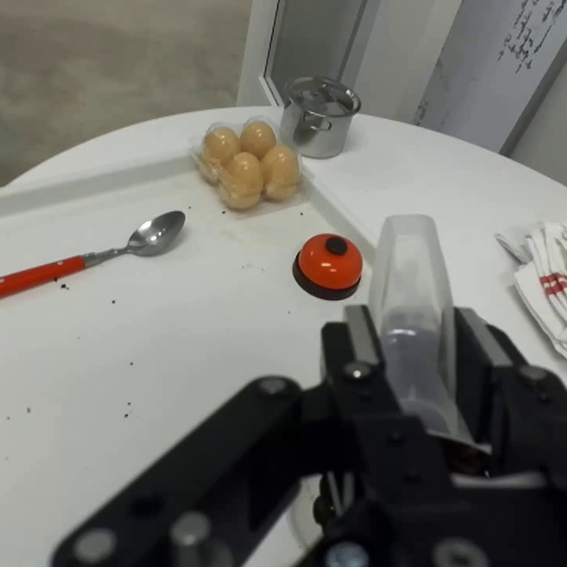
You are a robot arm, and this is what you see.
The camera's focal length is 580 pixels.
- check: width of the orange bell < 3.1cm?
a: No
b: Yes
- a
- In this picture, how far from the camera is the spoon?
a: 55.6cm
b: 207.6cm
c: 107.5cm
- a
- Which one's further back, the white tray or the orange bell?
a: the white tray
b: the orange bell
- b
